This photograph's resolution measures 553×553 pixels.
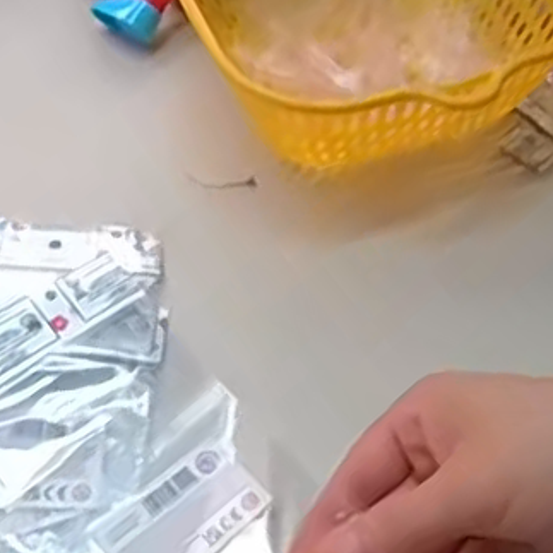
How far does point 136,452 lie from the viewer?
0.41 metres

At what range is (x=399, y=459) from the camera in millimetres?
364

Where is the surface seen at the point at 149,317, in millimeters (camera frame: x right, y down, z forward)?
(-57, 18, 441)

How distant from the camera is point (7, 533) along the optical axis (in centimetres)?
38.4

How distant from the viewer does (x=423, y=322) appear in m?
0.56

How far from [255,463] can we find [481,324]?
0.16 metres

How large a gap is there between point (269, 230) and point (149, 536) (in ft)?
0.74

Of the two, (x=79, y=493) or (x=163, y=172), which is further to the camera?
(x=163, y=172)

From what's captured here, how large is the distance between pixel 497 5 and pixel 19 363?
1.041ft

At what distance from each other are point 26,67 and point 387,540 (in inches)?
13.93

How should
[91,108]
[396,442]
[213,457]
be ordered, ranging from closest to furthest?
[396,442] < [213,457] < [91,108]

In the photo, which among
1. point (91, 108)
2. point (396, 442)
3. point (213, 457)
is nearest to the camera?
point (396, 442)

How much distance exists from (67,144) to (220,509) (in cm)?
26.5

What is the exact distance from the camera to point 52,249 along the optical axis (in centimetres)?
44.8

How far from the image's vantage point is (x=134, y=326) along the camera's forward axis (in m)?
0.44

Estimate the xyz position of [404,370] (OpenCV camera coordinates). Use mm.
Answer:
(75, 55, 576)

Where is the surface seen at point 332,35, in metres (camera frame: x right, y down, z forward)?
(0.031, -0.134, 0.532)

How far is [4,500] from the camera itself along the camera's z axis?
39.0 cm

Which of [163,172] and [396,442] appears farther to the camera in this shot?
[163,172]

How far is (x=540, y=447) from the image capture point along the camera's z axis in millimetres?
335

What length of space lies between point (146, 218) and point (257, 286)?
7.7cm

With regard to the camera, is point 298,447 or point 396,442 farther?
point 298,447

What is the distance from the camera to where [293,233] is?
56.6 cm
